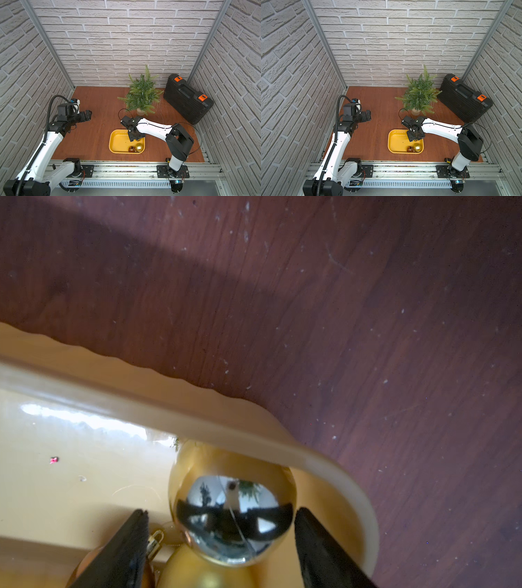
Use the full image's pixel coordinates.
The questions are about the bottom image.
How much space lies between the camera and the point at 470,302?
0.148 meters

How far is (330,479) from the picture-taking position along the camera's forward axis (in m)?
0.072

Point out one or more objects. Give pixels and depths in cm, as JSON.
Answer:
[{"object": "shiny pale-gold ball", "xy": [232, 503], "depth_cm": 8.2}]

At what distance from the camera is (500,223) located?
0.448 ft

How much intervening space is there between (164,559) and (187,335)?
13.5 centimetres

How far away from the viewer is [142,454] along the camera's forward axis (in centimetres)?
12.4

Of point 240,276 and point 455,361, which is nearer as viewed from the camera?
point 240,276

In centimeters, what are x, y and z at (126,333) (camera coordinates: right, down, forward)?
(-6.5, -2.6, 10.3)

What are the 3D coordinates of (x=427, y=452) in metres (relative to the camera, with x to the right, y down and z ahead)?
(0.109, 0.038, 0.179)

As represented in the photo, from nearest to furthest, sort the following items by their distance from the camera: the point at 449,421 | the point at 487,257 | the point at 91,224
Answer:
the point at 91,224
the point at 487,257
the point at 449,421

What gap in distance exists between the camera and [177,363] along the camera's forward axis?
114mm

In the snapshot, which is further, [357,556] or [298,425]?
[298,425]

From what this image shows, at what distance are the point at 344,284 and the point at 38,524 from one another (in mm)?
214

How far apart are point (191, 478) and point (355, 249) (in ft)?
0.405

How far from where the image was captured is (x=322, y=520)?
0.342 feet

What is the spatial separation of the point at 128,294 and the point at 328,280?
96 mm

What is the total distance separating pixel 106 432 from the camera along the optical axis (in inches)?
4.49

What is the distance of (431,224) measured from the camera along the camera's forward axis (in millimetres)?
127
